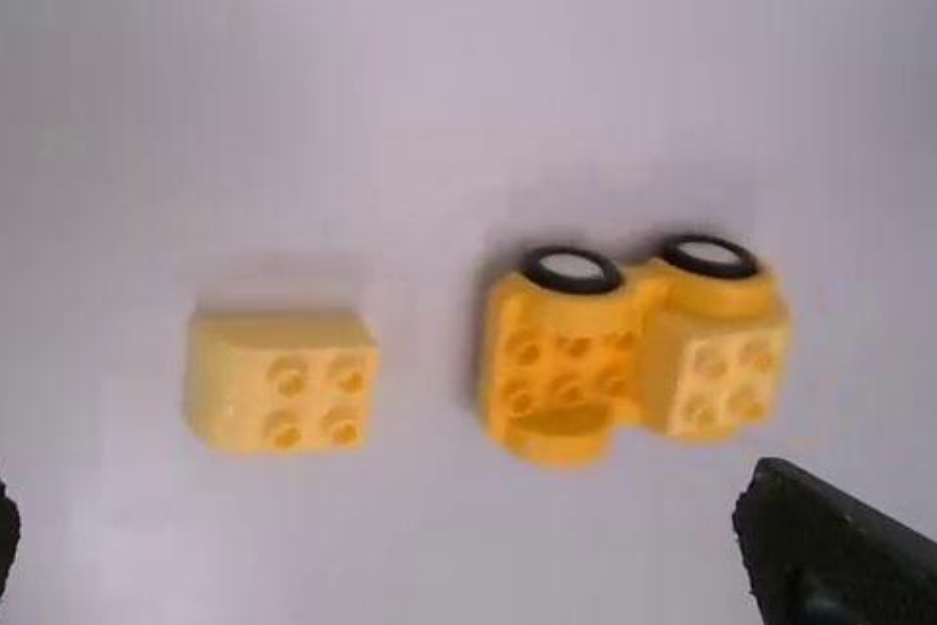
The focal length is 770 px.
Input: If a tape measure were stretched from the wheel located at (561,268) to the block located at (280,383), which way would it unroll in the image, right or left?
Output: Left.
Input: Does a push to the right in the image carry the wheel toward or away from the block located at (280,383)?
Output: Away from.
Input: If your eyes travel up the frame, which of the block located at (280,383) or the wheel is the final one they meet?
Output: The wheel.
